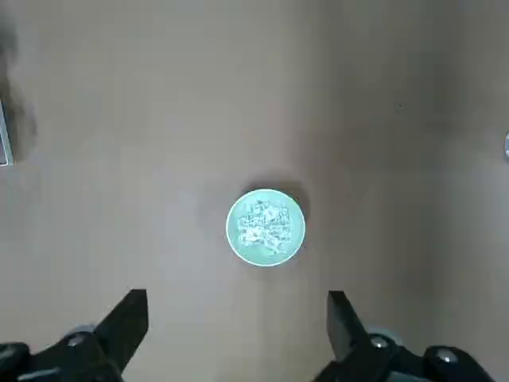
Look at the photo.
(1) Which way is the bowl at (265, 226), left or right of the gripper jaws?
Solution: right
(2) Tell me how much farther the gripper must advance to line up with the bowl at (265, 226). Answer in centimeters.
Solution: 40.5
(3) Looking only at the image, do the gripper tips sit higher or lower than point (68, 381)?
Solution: higher
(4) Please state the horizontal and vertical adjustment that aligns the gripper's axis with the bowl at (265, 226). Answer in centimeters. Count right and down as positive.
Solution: (1.8, 5.7)
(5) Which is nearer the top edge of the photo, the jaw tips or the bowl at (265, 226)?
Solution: the bowl at (265, 226)
